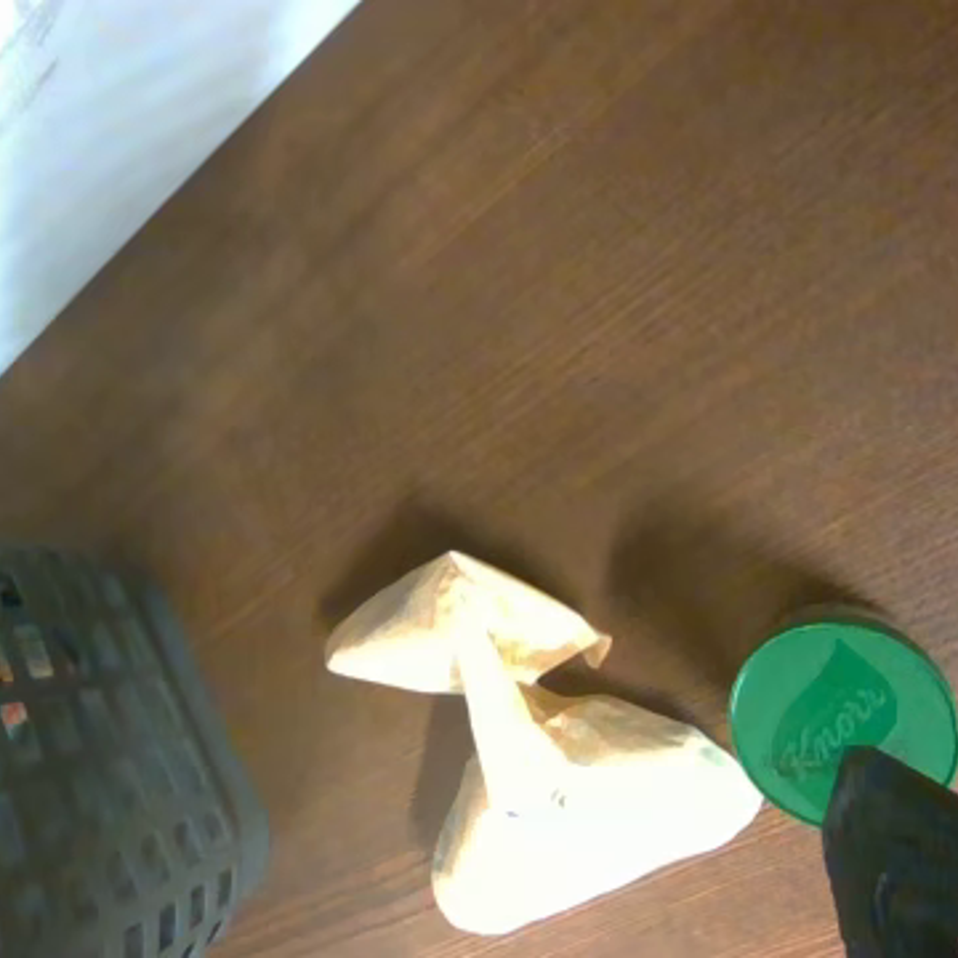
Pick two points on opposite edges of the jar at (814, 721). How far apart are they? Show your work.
True size ≈ 6.6 cm
Opposite edges: (733, 747), (946, 680)
Size in pixels = √((946 − 733)² + (747 − 680)²) = 223 px
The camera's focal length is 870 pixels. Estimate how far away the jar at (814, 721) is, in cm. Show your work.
Depth = focal length × true size ÷ size in pixels = 870 × 6.6 ÷ 223 = 25.7 cm
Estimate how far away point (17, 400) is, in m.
0.585
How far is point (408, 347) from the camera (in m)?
0.444
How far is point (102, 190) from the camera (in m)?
0.498
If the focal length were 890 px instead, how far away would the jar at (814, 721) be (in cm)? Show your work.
Depth = focal length × true size ÷ size in pixels = 890 × 6.6 ÷ 223 = 26.3 cm
